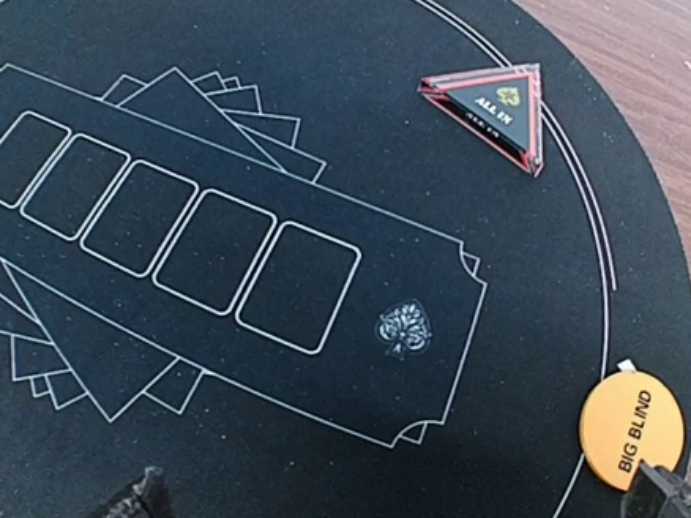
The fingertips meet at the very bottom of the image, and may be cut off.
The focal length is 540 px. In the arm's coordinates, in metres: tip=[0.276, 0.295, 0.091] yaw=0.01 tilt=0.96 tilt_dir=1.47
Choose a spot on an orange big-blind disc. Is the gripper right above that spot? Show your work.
Orange big-blind disc: at (631, 428)
Going straight down, the gripper lands at: (367, 511)
Offset right in the image: about 0.102 m
Offset up in the image: about 0.024 m
Image right, in the arm's axes = (cos(yaw), sin(yaw)) = (cos(0.01), sin(0.01)) = (1.000, 0.010)
Image up, in the arm's axes = (-sin(yaw), cos(yaw)) = (-0.010, 1.000)
Move = offset right * image right + offset up * image up = 0.102 * (1.000, 0.010) + 0.024 * (-0.010, 1.000) = (0.102, 0.025) m
Goal = tip + move = (0.276, 0.295) + (0.102, 0.025) = (0.378, 0.320) m
Length of the move = sqrt(0.102^2 + 0.025^2) = 0.105 m
Lined up (within 0.02 m)? 0.105 >= 0.02, so no
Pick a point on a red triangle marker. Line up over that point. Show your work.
Red triangle marker: at (491, 111)
Going straight down, the gripper lands at: (367, 511)
Offset right in the image: about 0.056 m
Offset up in the image: about 0.170 m
Image right, in the arm's axes = (cos(yaw), sin(yaw)) = (cos(0.01), sin(0.01)) = (1.000, 0.010)
Image up, in the arm's axes = (-sin(yaw), cos(yaw)) = (-0.010, 1.000)
Move = offset right * image right + offset up * image up = 0.056 * (1.000, 0.010) + 0.170 * (-0.010, 1.000) = (0.054, 0.171) m
Goal = tip + move = (0.276, 0.295) + (0.054, 0.171) = (0.330, 0.466) m
Length of the move = sqrt(0.054^2 + 0.171^2) = 0.179 m
Already lined up (within 0.02 m)? 0.179 >= 0.02, so no
